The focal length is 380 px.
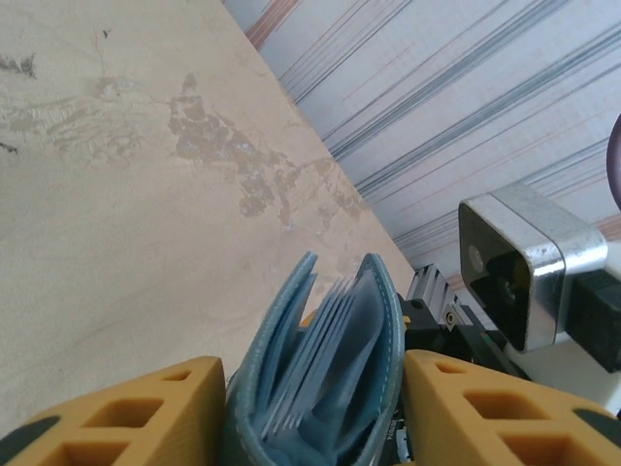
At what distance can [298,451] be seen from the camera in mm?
79

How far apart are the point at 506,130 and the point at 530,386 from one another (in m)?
0.53

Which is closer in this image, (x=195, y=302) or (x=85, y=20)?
(x=195, y=302)

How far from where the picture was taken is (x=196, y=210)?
348mm

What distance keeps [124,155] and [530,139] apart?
50.0 cm

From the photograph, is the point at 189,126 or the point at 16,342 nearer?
the point at 16,342

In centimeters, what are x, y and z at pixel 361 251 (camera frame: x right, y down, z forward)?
(7.4, 2.9, 51.4)

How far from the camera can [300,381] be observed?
0.08m

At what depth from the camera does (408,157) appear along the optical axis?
0.59m

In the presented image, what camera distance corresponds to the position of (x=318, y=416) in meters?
0.08

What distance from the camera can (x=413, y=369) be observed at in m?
0.08

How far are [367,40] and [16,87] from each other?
429mm

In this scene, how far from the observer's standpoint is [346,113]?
23.38 inches

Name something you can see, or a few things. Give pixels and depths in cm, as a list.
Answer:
- credit cards (325, 330): 9.0 cm

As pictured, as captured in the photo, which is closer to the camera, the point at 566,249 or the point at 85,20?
the point at 566,249

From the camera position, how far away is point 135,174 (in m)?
0.32

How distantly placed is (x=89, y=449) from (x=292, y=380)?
0.04 meters

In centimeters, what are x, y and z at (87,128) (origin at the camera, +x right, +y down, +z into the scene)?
(-17.8, -8.3, 30.4)
